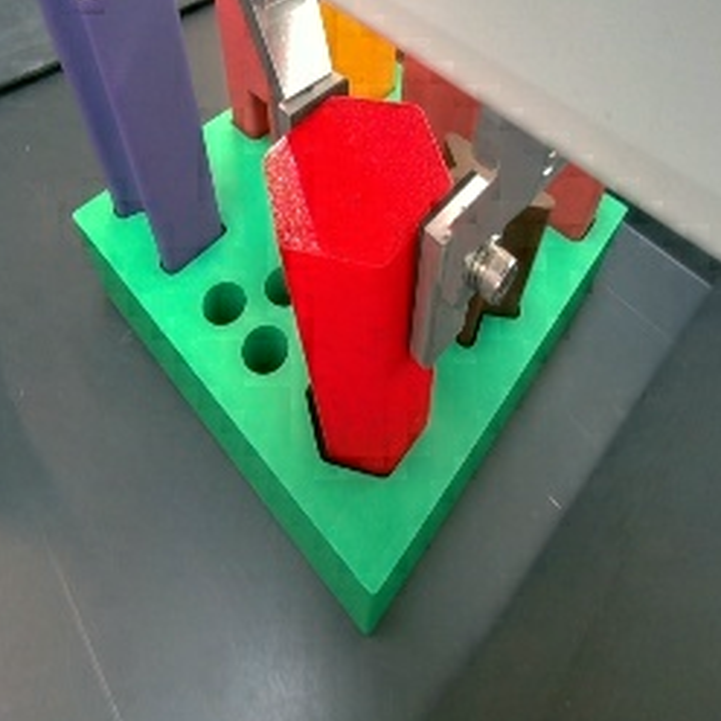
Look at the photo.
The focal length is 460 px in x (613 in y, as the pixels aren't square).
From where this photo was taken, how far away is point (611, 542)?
roughly 197 millimeters
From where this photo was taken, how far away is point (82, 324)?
roughly 280 millimeters
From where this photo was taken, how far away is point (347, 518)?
roughly 176 millimeters
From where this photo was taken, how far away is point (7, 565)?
roughly 212 millimeters
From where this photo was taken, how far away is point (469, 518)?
roughly 230 millimeters
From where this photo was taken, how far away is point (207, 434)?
roughly 247 millimeters
